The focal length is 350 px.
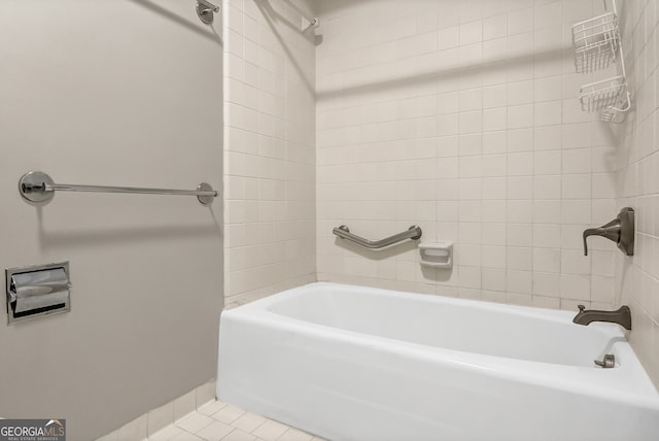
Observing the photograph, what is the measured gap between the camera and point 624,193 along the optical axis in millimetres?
1345

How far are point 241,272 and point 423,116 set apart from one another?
132 cm

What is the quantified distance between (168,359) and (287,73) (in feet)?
5.39

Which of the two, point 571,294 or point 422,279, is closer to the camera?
point 571,294

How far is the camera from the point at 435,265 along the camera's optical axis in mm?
1890

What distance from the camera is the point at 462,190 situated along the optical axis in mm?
1874

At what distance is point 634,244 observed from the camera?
45.8 inches

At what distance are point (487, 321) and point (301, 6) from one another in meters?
2.13

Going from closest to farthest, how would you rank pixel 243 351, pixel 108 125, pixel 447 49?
pixel 108 125
pixel 243 351
pixel 447 49

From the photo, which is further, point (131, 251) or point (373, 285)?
point (373, 285)

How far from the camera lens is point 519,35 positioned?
1.72 m

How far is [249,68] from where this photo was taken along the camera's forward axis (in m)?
1.80

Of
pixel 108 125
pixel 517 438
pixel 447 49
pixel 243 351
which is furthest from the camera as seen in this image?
pixel 447 49

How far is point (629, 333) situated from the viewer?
1.26 m

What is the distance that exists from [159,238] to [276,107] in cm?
101

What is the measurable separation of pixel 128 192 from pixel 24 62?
46 cm

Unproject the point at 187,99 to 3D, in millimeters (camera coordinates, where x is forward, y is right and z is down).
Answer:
(1488, -610, -521)

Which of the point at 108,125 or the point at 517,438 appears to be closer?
the point at 517,438

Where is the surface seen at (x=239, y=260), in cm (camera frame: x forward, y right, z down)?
(173, -45, 20)

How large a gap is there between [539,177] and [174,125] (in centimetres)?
169

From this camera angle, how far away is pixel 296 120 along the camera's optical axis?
215cm

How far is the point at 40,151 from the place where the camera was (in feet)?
3.44

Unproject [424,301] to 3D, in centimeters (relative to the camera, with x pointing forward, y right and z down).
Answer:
(180, 49, 42)
